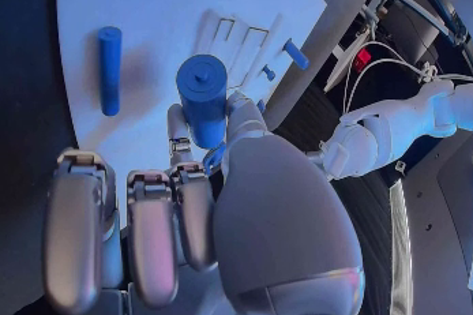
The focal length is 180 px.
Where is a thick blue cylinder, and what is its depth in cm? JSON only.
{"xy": [109, 37], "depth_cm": 8.3}
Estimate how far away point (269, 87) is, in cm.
36.1
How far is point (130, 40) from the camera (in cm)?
10.4
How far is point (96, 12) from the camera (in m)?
0.076
